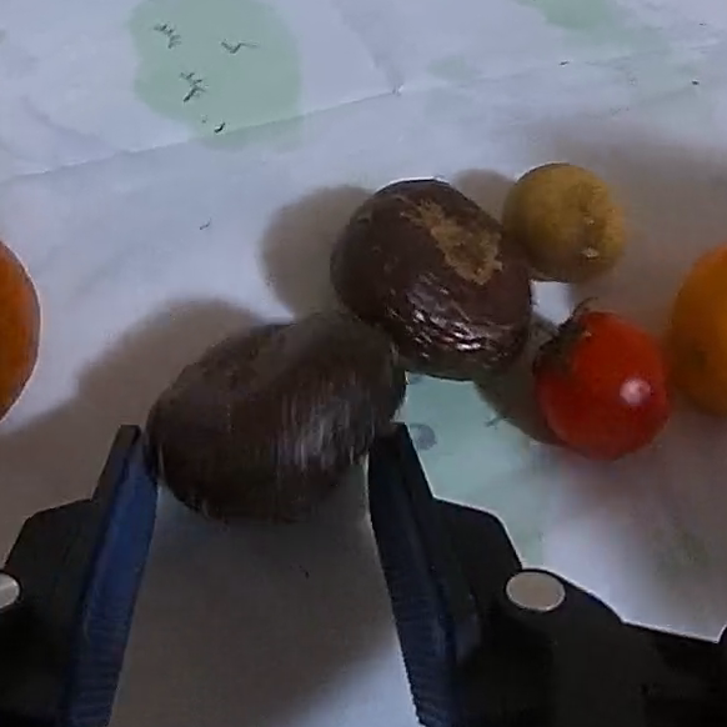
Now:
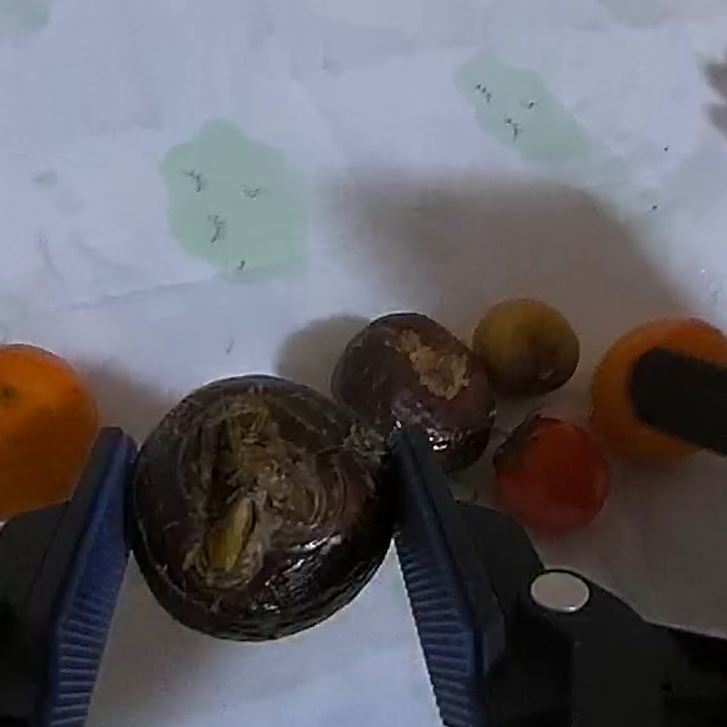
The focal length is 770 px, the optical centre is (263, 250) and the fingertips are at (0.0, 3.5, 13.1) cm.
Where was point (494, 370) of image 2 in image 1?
[533, 248]
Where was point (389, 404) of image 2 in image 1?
[406, 290]
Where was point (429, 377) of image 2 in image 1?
[455, 257]
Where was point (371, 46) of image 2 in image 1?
out of view
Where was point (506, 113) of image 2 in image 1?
out of view
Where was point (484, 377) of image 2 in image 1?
[521, 258]
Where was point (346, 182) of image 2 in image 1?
[345, 39]
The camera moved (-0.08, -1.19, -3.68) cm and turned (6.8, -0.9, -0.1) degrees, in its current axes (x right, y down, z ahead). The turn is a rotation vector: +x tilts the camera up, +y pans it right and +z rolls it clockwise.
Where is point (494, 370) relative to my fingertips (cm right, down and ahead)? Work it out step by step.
Same point in image 1: (533, 248)
Lens distortion: small
Corrected for the turn = (533, 248) rotated by (-6.8, 0.9, 0.1) degrees = (548, 341)
Parallax in x = 548 - 494 = 54 px
Pixels from centre = 548 - 263 = 285 px
Depth = (focal length · move right - pixels from centre · move ahead) / parallax = (770 · (-0.08) - 285 · (-3.68)) / 54 = (-61.6 - (-1048.8)) / 54 = 987.2 / 54 = 18.3 cm
Right of the camera ≈ 5.7 cm
Down from the camera ≈ 3.0 cm
Offset = (right, down, depth) - fingertips = (5.7, 3.0, 18.3) - (0.0, 3.5, 13.1) = (5.7, -0.5, 5.2) cm
Between the fingers? no
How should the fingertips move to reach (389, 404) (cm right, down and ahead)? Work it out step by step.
Same point in image 1: (406, 290)
Lens distortion: small
Corrected for the turn = (406, 290) rotated by (-6.8, 0.9, 0.1) degrees = (420, 383)
Parallax in x = 420 - 389 = 31 px
Pixels from centre = 420 - 263 = 157 px
Depth = (focal length · move right - pixels from centre · move ahead) / parallax = (770 · (-0.08) - 157 · (-3.68)) / 31 = (-61.6 - (-577.76)) / 31 = 516.16 / 31 = 16.7 cm
Right of the camera = (x - centre x) · depth / focal length = (389 - 263) · 16.7 / 770 = 2.7 cm
Down from the camera = (y - centre y) · depth / focal length = (404 - 250) · 16.7 / 770 = 3.3 cm
Offset = (right, down, depth) - fingertips = (2.7, 3.3, 16.7) - (0.0, 3.5, 13.1) = (2.7, -0.2, 3.6) cm
Between the fingers? no
